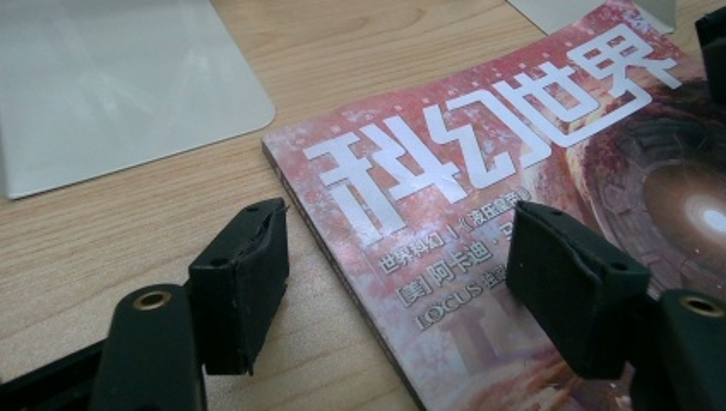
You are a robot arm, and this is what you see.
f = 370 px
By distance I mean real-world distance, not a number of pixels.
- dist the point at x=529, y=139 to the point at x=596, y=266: 8.5 cm.
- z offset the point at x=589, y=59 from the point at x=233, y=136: 3.2 cm.
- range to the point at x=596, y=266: 6.4 cm.
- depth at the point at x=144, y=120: 13.0 cm.
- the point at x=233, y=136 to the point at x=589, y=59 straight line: 15.5 cm.
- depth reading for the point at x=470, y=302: 10.5 cm.
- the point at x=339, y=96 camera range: 15.0 cm.
